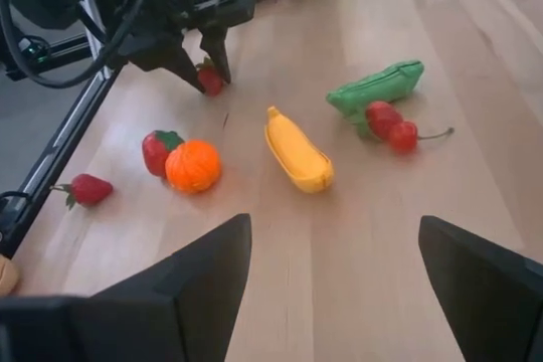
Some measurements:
Relative to the gripper's current aim, how far over and up or down is the green pea pod @ <386, 85>?
=> Right by 60 mm / up by 31 mm
To get my fingers lined up with the red fruit @ <161, 141>, which way and how far do I move sideways?
=> Left by 160 mm
Along the line the hand is pointing, how far ahead of the fingertips does the red fruit @ <161, 141> lie?
=> About 225 mm
I want to know how far the green pea pod @ <386, 85> is from the camera.
=> About 302 mm
